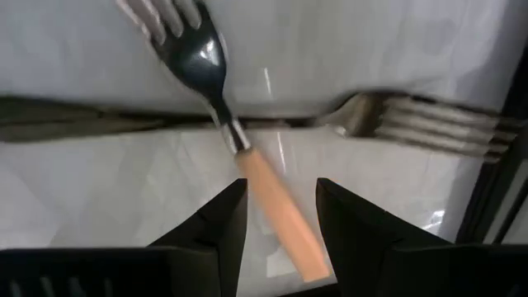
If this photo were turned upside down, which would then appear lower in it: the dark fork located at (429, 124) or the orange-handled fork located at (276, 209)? the dark fork
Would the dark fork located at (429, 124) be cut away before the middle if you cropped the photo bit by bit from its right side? yes
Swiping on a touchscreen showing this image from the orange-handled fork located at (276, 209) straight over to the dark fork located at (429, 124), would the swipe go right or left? right
